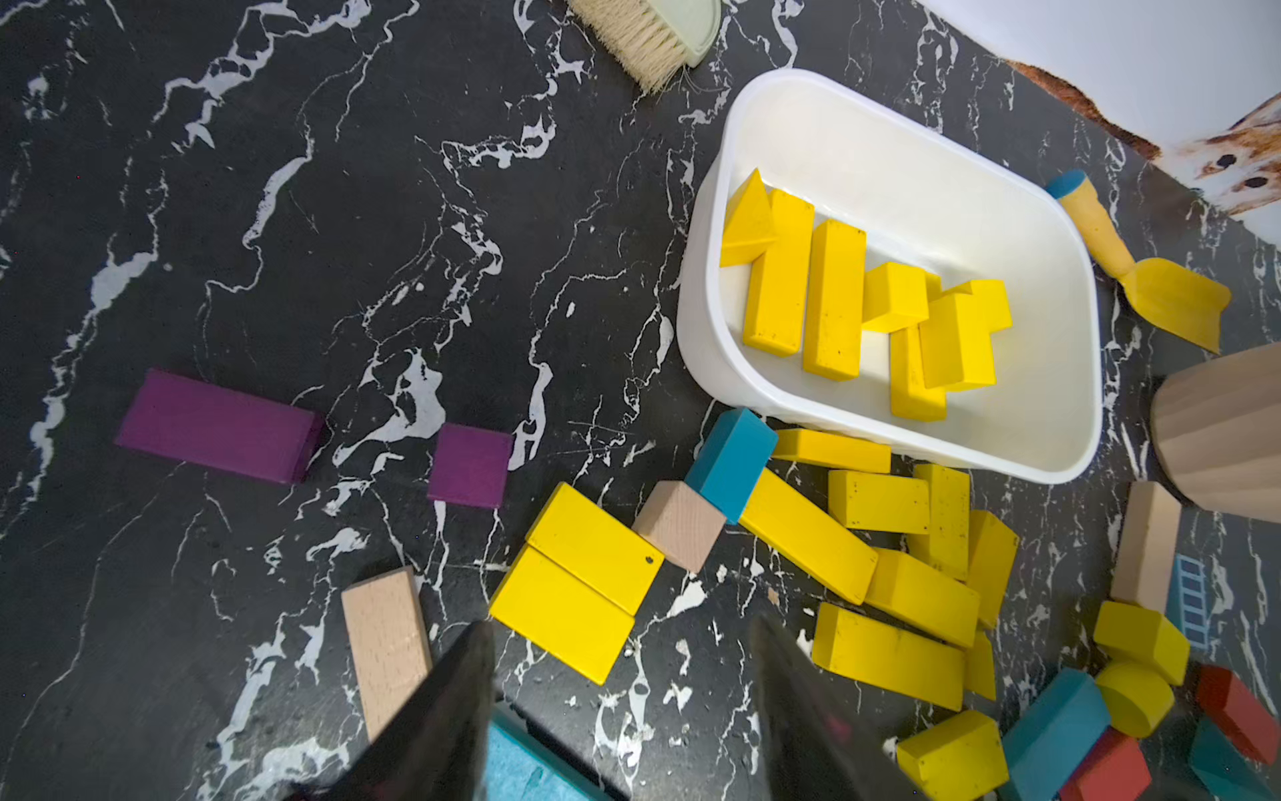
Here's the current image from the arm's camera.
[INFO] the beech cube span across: 3.6 centimetres
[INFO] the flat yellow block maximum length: 6.1 centimetres
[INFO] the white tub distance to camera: 26.0 centimetres
